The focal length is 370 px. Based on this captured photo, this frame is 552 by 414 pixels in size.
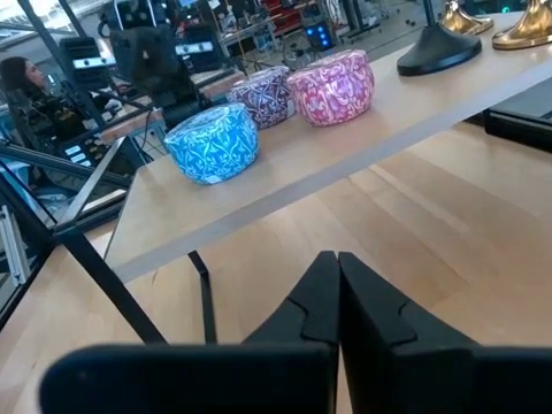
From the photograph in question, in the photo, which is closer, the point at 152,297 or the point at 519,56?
the point at 519,56

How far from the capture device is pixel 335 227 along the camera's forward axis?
428mm

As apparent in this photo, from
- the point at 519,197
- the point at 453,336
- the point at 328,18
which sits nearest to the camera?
the point at 453,336

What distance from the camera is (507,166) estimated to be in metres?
0.391

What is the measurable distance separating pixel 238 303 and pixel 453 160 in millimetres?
307

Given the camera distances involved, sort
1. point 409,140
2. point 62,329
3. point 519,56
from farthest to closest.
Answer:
point 62,329, point 519,56, point 409,140

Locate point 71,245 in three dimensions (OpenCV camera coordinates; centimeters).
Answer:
(-10.5, 2.0, 20.1)

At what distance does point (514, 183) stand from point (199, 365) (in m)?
0.416

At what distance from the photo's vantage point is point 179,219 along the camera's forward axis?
0.234 meters

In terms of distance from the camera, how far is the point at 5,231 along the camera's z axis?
68.0cm

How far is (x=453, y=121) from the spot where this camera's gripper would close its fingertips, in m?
0.159

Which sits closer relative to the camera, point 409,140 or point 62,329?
point 409,140

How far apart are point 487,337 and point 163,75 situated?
45.2 cm

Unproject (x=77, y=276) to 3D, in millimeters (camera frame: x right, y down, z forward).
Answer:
(-301, 106, 593)

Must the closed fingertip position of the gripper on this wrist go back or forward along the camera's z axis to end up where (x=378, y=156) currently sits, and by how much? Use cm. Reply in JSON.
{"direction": "forward", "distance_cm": 10.9}

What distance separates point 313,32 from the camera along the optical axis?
5.864 metres

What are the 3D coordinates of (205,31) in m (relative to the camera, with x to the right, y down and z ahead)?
(-0.093, -0.234, 0.502)

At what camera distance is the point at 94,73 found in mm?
482

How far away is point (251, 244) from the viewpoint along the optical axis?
470mm

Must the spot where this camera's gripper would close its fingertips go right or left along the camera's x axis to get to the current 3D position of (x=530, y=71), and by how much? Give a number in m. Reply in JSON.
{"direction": "right", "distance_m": 0.140}

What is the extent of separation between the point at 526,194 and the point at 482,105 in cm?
17.5

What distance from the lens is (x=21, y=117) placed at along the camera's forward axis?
197.7 cm

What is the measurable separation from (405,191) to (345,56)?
219 millimetres

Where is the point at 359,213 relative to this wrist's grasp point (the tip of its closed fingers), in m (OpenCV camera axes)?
(0.079, -0.011, 0.323)

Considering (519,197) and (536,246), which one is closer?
(536,246)

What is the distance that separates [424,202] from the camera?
0.398 metres

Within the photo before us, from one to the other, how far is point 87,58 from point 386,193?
0.403m
